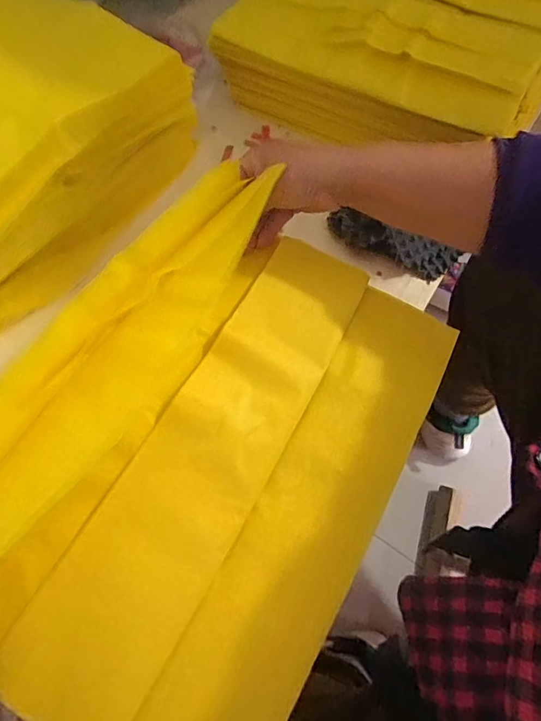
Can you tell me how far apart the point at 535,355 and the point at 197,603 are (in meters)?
0.411

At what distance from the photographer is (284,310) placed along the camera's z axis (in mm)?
346

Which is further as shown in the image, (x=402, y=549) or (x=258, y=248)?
(x=402, y=549)

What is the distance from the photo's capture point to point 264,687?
0.282 metres

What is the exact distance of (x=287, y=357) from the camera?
1.105 feet

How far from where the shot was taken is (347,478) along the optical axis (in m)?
0.316

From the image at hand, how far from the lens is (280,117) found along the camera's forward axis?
21.48 inches

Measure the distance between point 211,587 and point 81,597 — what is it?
0.259 feet

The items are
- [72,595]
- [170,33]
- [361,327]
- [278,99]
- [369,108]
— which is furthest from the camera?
[170,33]

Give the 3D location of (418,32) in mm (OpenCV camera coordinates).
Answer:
(159, -351, 402)

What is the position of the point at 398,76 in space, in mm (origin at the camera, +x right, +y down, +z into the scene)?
(140, -311, 417)

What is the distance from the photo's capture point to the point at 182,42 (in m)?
0.611

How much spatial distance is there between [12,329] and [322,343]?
0.326 metres

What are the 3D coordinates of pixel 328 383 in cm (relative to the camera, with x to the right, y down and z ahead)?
(4.6, 1.4, 33.5)

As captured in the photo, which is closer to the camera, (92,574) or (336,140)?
(92,574)

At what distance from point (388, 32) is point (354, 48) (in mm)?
38

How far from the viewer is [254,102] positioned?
0.544m

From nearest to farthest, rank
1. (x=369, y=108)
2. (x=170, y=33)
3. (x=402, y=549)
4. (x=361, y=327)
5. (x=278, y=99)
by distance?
(x=361, y=327) < (x=369, y=108) < (x=278, y=99) < (x=170, y=33) < (x=402, y=549)

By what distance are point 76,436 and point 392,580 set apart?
2.049ft

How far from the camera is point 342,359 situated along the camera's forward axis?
13.43 inches

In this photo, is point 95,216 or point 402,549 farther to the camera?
point 402,549

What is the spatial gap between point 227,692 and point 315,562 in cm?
8.4

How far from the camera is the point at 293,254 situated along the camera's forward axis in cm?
36.8
